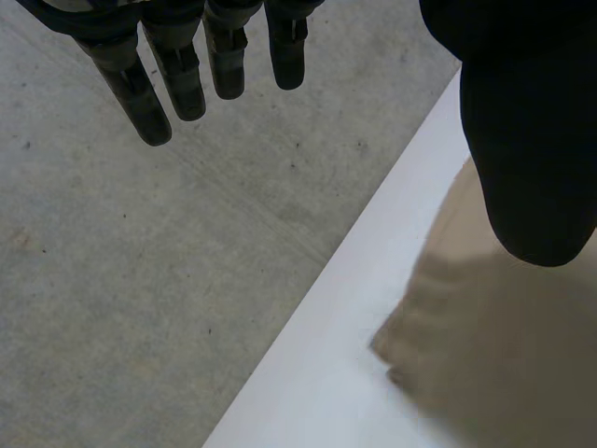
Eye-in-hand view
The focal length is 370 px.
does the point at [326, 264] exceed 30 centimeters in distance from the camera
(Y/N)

Y

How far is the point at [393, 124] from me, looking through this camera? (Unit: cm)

Approx. 70.0 centimeters

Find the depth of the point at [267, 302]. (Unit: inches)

Approx. 24.6 inches

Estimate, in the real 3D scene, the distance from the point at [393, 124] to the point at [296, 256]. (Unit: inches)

Approx. 12.4 inches

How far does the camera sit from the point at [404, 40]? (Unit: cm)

Approx. 71.5 centimeters

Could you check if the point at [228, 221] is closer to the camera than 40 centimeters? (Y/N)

N

